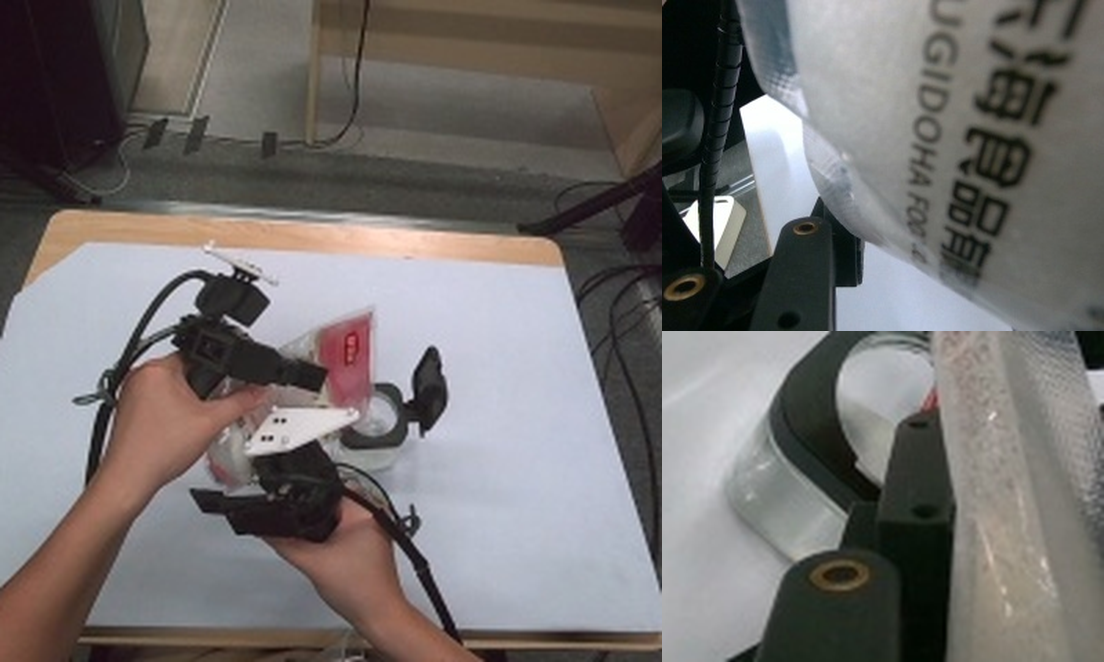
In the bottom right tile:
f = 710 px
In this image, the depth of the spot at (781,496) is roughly nine inches.
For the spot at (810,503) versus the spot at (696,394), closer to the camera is the spot at (810,503).
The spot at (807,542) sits ten inches from the camera.
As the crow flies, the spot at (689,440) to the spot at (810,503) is three inches.
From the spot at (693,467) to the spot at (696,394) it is one inch.
